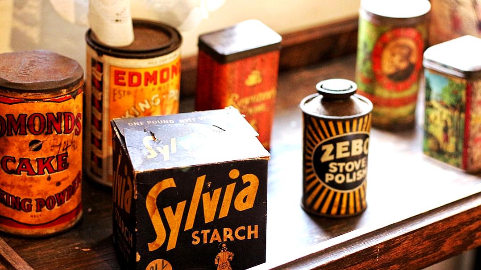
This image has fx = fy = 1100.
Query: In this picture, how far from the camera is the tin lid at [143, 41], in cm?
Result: 100.4
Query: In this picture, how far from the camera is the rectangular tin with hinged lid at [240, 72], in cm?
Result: 103.4
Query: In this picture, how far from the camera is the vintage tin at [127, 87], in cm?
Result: 98.2
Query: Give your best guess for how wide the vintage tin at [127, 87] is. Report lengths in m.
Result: 0.093
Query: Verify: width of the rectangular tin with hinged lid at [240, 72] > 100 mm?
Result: No
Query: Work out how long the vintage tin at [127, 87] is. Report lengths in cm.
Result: 15.1
